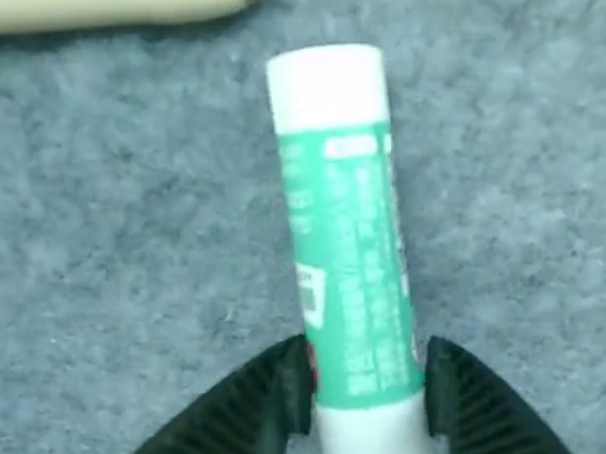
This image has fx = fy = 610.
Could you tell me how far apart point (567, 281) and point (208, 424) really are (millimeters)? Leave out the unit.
81

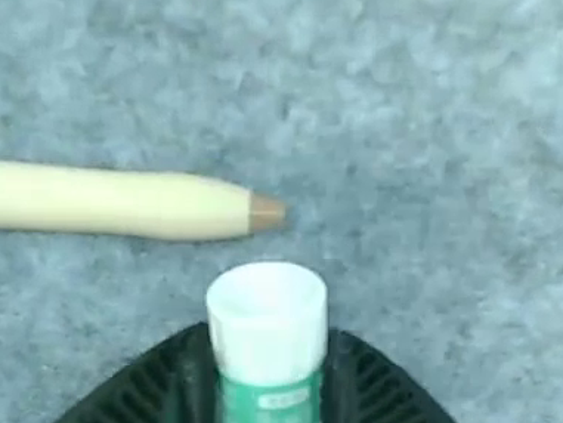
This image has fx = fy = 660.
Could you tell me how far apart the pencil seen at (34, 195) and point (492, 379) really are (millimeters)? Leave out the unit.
91

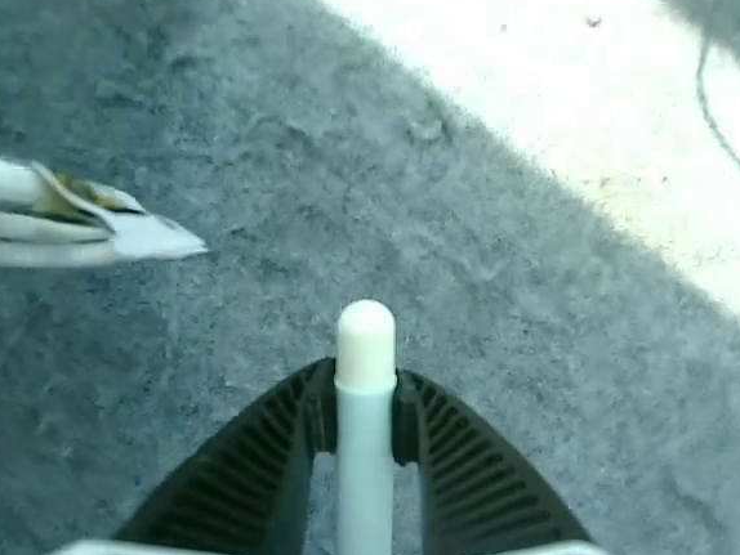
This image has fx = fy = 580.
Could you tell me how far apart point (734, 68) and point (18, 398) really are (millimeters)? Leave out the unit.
268

